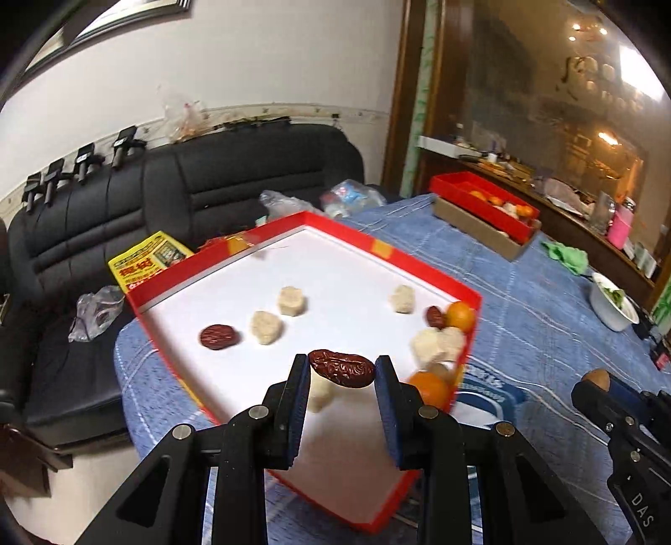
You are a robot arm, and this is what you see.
Q: Would you need to add to the dark red date at pixel <215, 337>'s x-coordinate to reach the centre's x?
A: Yes
Q: Would the dark red date at pixel <215, 337> sit on the left once the photo is rotated through 180 degrees?
A: No
